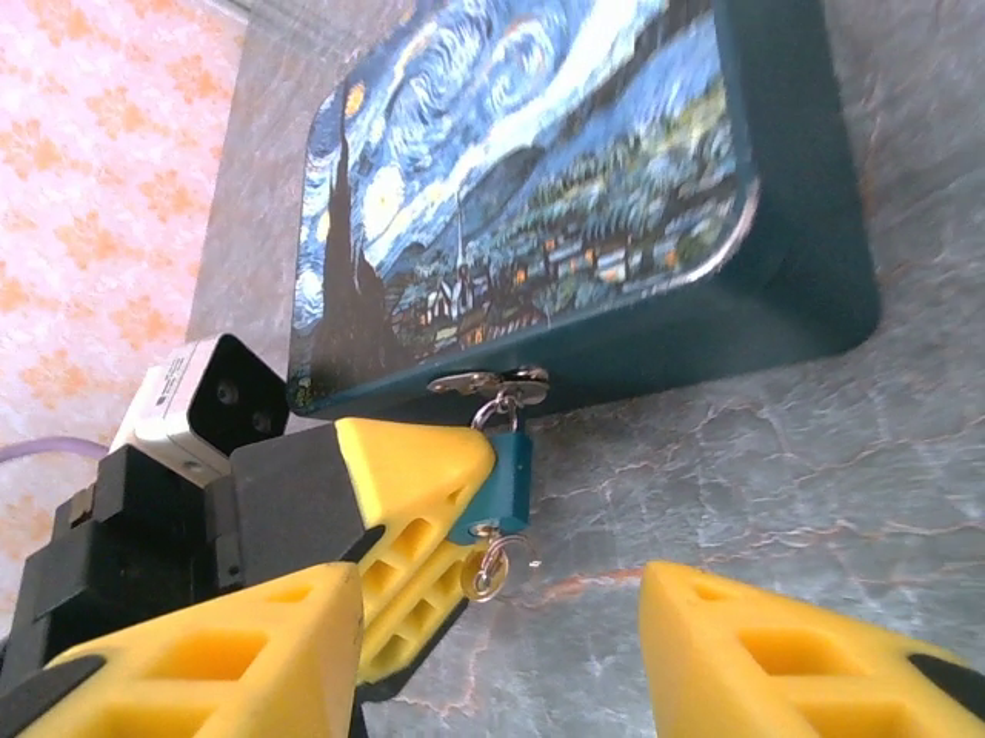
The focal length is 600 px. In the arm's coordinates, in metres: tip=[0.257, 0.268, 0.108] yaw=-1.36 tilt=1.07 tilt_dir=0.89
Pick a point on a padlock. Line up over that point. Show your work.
Padlock: at (508, 468)
Going straight down, the gripper lands at: (779, 572)
Gap right in the image ≈ -0.042 m
Gap up in the image ≈ 0.026 m
Image right, in the arm's axes = (cos(yaw), sin(yaw)) = (cos(-1.36), sin(-1.36)) = (0.209, -0.978)
Image up, in the arm's axes = (-sin(yaw), cos(yaw)) = (0.978, 0.209)
Move = gap right · image right + gap up · image up = -0.042 · (0.209, -0.978) + 0.026 · (0.978, 0.209) = (0.017, 0.047) m
New position = tip + move = (0.257, 0.268) + (0.017, 0.047) = (0.274, 0.315) m
Length of the move = √(0.017² + 0.047²) = 0.050 m
Lined up before the move (within 0.02 m)? 0.050 ≥ 0.02, so no
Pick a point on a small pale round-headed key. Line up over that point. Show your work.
Small pale round-headed key: at (491, 574)
Going straight down, the gripper lands at: (779, 572)
Gap right in the image ≈ -0.059 m
Gap up in the image ≈ 0.000 m
Image right, in the arm's axes = (cos(yaw), sin(yaw)) = (cos(-1.36), sin(-1.36)) = (0.209, -0.978)
Image up, in the arm's axes = (-sin(yaw), cos(yaw)) = (0.978, 0.209)
Move = gap right · image right + gap up · image up = -0.059 · (0.209, -0.978) + 0.000 · (0.978, 0.209) = (-0.012, 0.058) m
New position = tip + move = (0.257, 0.268) + (-0.012, 0.058) = (0.245, 0.326) m
Length of the move = √((-0.012)² + 0.058²) = 0.059 m
Lined up before the move (within 0.02 m)? 0.059 ≥ 0.02, so no
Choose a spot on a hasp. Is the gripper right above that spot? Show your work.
Hasp: at (491, 382)
Going straight down, the gripper lands at: (779, 572)
Gap right in the image ≈ -0.037 m
Gap up in the image ≈ 0.047 m
Image right, in the arm's axes = (cos(yaw), sin(yaw)) = (cos(-1.36), sin(-1.36)) = (0.209, -0.978)
Image up, in the arm's axes = (-sin(yaw), cos(yaw)) = (0.978, 0.209)
Move = gap right · image right + gap up · image up = -0.037 · (0.209, -0.978) + 0.047 · (0.978, 0.209) = (0.038, 0.046) m
New position = tip + move = (0.257, 0.268) + (0.038, 0.046) = (0.295, 0.314) m
Length of the move = √(0.038² + 0.046²) = 0.060 m
Lined up (within 0.02 m)? 0.060 ≥ 0.02, so no
